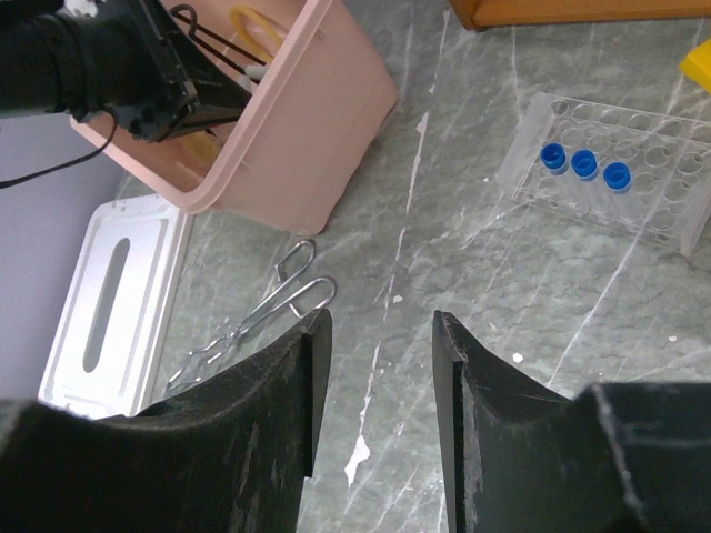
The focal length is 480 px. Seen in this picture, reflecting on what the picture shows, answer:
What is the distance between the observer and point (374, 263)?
0.43 m

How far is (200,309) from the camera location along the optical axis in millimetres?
544

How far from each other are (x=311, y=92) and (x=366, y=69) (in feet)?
0.20

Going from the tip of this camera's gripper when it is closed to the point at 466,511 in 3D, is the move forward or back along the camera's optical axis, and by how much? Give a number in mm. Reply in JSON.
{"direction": "back", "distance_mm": 67}

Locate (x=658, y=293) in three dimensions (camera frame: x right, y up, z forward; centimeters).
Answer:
(19.3, -1.7, 28.9)

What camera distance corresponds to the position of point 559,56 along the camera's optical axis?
1.237 ft

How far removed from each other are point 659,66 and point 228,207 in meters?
0.33

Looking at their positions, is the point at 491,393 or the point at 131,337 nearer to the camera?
the point at 491,393

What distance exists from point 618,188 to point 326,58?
228 mm

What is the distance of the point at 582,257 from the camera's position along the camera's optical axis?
32.3cm

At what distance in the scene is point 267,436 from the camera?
82 millimetres

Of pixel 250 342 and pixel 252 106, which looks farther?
pixel 250 342

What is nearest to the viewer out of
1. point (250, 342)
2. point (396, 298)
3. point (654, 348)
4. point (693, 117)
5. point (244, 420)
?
point (244, 420)

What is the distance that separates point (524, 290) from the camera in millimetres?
340

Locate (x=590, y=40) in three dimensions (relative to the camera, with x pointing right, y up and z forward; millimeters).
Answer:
(186, 180, 364)

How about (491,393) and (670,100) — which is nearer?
(491,393)

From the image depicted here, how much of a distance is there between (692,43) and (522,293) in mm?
214

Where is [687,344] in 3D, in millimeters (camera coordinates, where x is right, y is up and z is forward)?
(200, -47, 273)

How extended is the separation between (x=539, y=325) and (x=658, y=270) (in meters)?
0.08

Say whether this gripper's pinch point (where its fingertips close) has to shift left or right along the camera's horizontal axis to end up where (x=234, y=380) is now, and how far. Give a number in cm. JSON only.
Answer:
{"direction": "left", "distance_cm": 3.1}

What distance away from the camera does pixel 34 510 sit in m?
0.03

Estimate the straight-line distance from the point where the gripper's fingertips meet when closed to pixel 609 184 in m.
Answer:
0.17

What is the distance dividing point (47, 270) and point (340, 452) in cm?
53.0

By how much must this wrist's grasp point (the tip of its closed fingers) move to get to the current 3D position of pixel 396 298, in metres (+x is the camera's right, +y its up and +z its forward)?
(0.026, -0.008, 0.254)

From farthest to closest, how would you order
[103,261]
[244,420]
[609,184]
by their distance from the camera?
[103,261]
[609,184]
[244,420]

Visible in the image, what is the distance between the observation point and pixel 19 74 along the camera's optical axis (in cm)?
28.2

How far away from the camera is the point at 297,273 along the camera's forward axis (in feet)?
1.55
